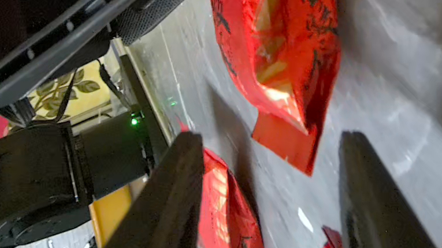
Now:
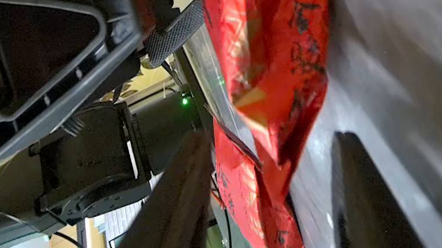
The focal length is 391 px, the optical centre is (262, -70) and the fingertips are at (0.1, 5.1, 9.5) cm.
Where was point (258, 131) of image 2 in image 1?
[278, 100]
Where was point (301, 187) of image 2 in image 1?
[269, 187]
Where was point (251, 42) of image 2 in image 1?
[271, 15]
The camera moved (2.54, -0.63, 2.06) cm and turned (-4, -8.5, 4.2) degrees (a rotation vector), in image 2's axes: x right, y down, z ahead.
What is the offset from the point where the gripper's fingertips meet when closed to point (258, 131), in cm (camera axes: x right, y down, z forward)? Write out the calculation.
Same point in image 1: (278, 100)
Lens distortion: small
With the camera's turn undone = (278, 100) rotated by (4, 8.5, -4.2) degrees = (347, 68)
Disparity in x = 347 - 258 = 89 px
Pixels from centre = 347 - 262 = 85 px
Depth = (focal length * move right - pixels from centre * move ahead) / disparity = (391 * 2.54 - 85 * 2.06) / 89 = (993.14 - 175.1) / 89 = 818.04 / 89 = 9.2 cm
Right of the camera: about -0.1 cm
Down from the camera: about 4.4 cm
From the fingertips = (right, down, depth) - fingertips = (-0.1, 4.4, 9.2) - (0.1, 5.1, 9.5) = (-0.2, -0.7, -0.3) cm
Would closing now pinch that exact spot? yes
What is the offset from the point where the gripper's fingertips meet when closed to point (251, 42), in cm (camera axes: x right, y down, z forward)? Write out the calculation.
Same point in image 1: (271, 15)
Lens distortion: small
With the camera's turn undone = (271, 15) rotated by (4, 8.5, -4.2) degrees = (334, -15)
Disparity in x = 334 - 251 = 83 px
Pixels from centre = 334 - 262 = 72 px
Depth = (focal length * move right - pixels from centre * move ahead) / disparity = (391 * 2.54 - 72 * 2.06) / 83 = (993.14 - 148.32) / 83 = 844.82 / 83 = 10.2 cm
Right of the camera: about -0.3 cm
Down from the camera: about 2.7 cm
From the fingertips = (right, down, depth) - fingertips = (-0.3, 2.7, 10.2) - (0.1, 5.1, 9.5) = (-0.4, -2.4, 0.7) cm
Would closing now pinch that exact spot? no
